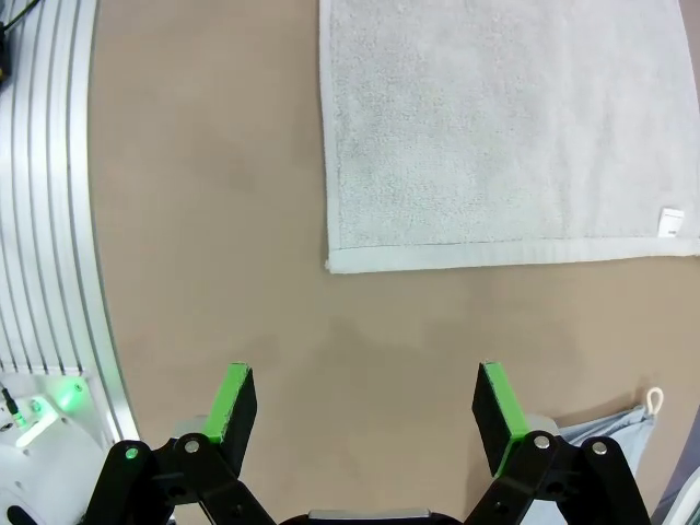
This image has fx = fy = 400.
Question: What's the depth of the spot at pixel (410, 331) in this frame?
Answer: 26 centimetres.

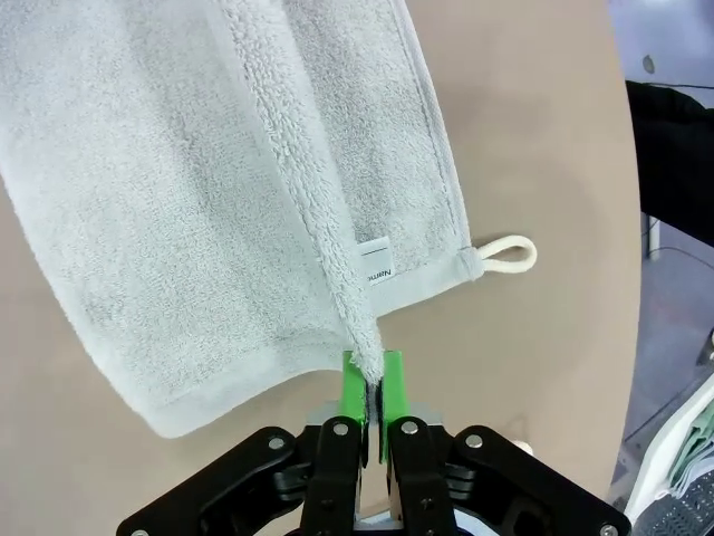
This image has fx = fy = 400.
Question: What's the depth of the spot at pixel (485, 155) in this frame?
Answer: 18 centimetres.

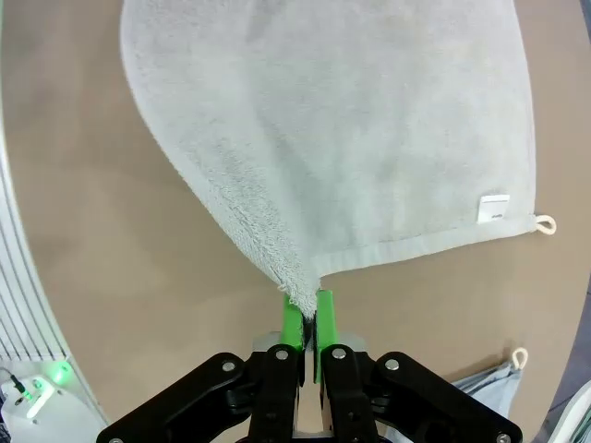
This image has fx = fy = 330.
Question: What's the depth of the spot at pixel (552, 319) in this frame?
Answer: 31 centimetres.

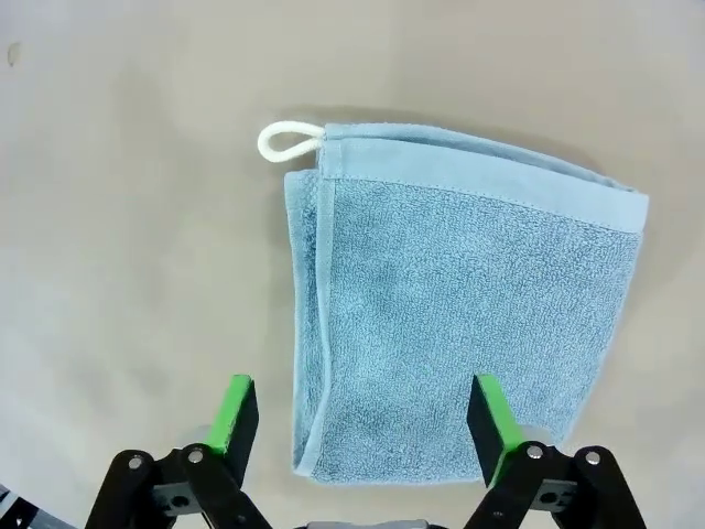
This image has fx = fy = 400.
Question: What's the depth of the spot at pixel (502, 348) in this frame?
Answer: 19 centimetres.

